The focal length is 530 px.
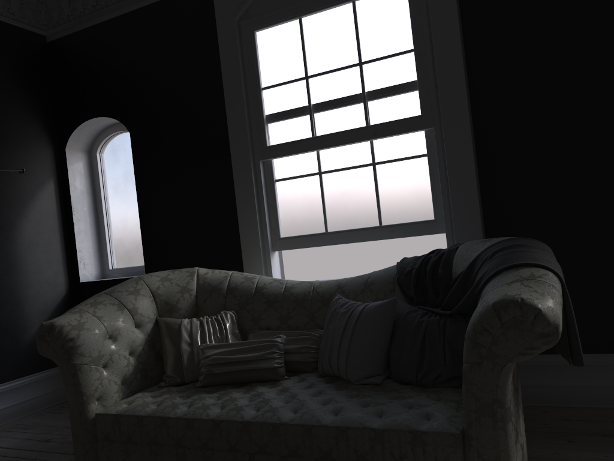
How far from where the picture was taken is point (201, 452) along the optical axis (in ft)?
8.60

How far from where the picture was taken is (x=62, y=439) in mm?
3855

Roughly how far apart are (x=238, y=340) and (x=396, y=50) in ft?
7.38

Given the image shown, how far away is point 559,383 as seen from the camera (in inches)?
134

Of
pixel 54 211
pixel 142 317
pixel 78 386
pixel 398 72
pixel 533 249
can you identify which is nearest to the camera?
pixel 533 249

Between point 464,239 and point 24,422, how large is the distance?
3827mm

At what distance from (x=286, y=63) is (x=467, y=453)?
3050 mm

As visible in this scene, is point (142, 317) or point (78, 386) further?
point (142, 317)

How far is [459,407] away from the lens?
2.33 m

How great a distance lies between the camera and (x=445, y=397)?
2.47m

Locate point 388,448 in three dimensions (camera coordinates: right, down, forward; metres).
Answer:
(0.34, 0.85, 2.19)

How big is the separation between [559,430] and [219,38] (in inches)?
144

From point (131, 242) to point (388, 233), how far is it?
281 cm

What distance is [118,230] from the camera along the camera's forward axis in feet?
17.7

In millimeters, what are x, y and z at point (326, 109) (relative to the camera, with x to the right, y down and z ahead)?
(144, -974, 3938)

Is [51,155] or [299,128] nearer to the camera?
[299,128]

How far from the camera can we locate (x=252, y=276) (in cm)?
375

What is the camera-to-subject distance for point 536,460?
2.69m

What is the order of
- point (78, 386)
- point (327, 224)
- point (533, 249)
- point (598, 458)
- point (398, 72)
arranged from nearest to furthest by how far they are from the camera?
point (533, 249)
point (598, 458)
point (78, 386)
point (398, 72)
point (327, 224)

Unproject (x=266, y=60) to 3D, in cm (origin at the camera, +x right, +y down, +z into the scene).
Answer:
(-31, -140, 413)

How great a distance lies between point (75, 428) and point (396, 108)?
9.34 ft

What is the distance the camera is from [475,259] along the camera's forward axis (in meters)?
2.67
